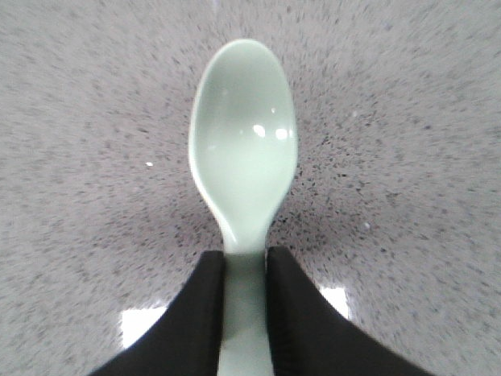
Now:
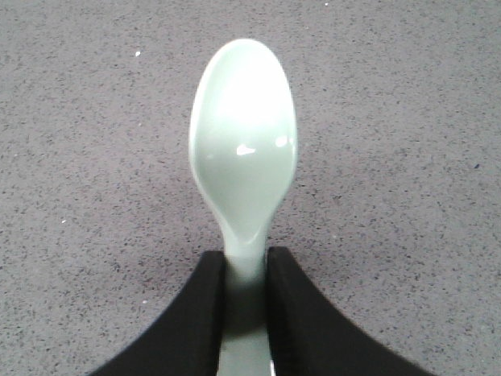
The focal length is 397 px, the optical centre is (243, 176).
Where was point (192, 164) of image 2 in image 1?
moved
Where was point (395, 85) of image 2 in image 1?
[491, 31]
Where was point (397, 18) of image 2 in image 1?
out of view
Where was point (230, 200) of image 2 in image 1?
moved
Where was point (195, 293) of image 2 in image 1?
on the gripper
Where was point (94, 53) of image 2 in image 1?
out of view
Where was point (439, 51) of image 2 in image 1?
out of view
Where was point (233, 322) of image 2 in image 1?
moved
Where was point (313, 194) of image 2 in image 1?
[357, 188]
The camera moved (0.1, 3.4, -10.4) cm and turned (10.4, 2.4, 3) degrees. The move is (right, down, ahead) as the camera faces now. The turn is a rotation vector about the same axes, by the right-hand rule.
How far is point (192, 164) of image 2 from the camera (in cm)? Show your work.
Same point in image 1: it moved, so can't triangulate
Estimated depth ~ 11.8 cm
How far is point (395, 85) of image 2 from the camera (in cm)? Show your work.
Same point in image 1: (491, 31)
Lens distortion: small
Corrected for the turn = (491, 31) rotated by (-10.4, -2.4, -3) degrees = (452, 100)
Shift in x = 452 - 395 = 57 px
Pixels from centre = 452 - 243 = 209 px
Depth = (focal length * move right - pixels from centre * move ahead) / shift = (397 * 0.1 - 209 * (-10.4)) / 57 = (39.7 - (-2173.6)) / 57 = 2213.3 / 57 = 38.8 cm
